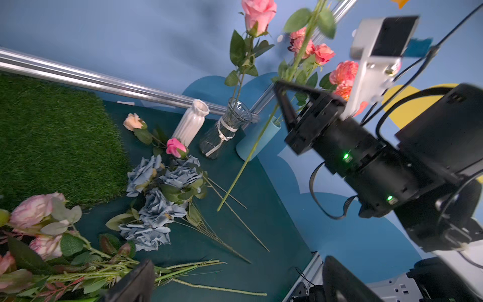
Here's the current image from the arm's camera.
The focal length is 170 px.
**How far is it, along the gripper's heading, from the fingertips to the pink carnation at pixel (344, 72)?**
Approx. 14.5 in.

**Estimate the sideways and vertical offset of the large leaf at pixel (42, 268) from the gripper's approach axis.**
It's 10.7 in left and 5.5 in down in the gripper's frame.

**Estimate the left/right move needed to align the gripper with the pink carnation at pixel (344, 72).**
Something like 9.6 in right.

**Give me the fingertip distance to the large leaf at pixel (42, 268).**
Estimated at 12.5 in.

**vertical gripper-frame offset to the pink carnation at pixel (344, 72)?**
It's 3.4 in up.

